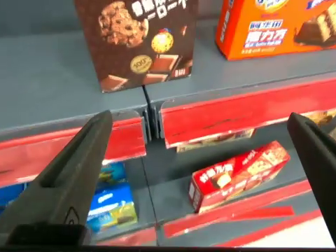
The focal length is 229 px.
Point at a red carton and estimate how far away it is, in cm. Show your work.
Pixel: (238, 174)
Endpoints: (189, 197), (286, 149)
Apparent span = sqrt((286 - 189)^2 + (197 - 149)^2) = 108 px
Real span ≈ 20.0 cm
Depth = focal length * real span / apparent span = 229 * 20.0 / 108 = 42.4 cm
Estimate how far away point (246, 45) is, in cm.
22.4
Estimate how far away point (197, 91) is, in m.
0.206
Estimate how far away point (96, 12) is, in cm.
15.1
